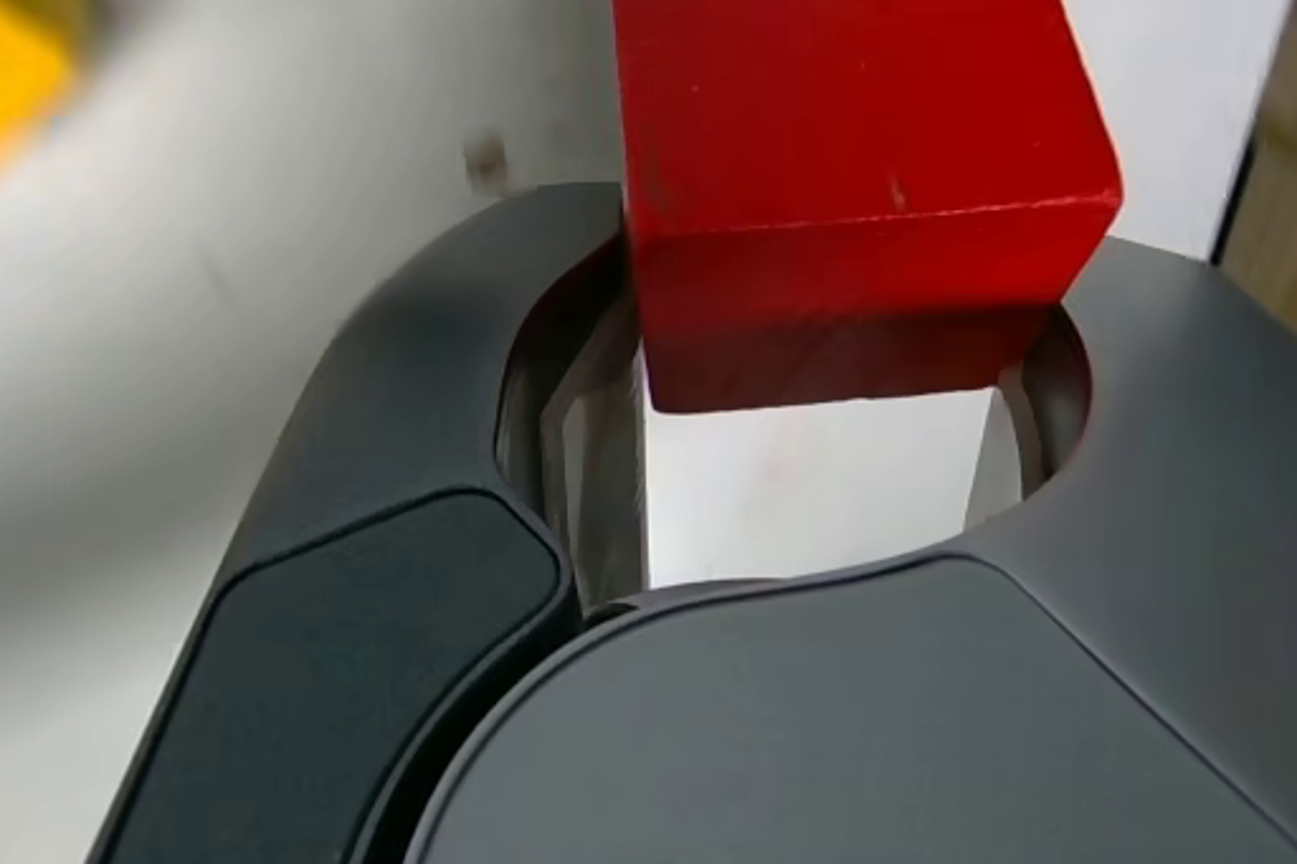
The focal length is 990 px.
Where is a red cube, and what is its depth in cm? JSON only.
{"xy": [860, 120], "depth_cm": 8.2}
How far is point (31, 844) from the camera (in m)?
0.321
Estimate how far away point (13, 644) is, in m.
0.262
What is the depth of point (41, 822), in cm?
31.7
